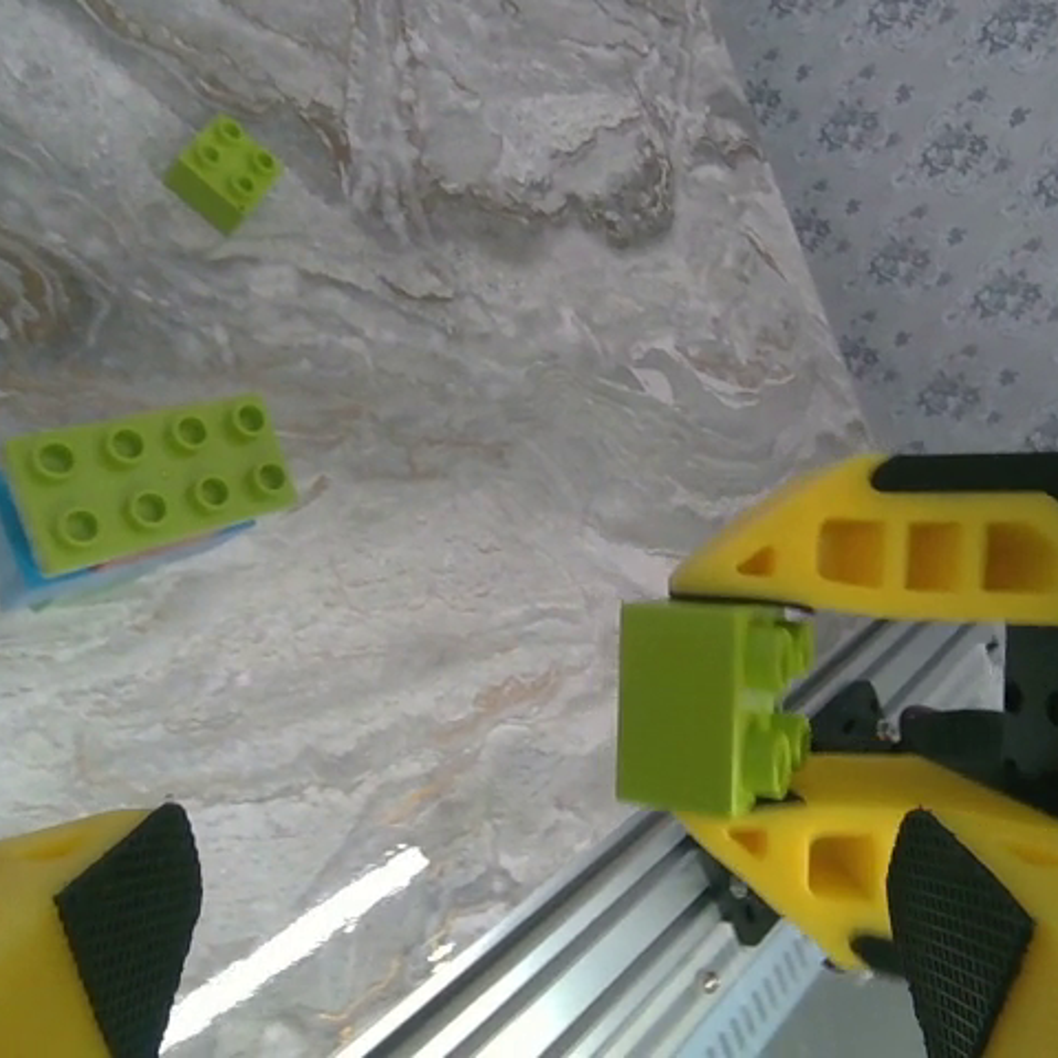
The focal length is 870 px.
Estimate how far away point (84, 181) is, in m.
0.320
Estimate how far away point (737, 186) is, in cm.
62.0
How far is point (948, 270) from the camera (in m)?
0.671
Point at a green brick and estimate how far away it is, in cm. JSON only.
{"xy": [113, 490], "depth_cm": 20.2}
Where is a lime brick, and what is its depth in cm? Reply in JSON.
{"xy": [706, 743], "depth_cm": 13.1}
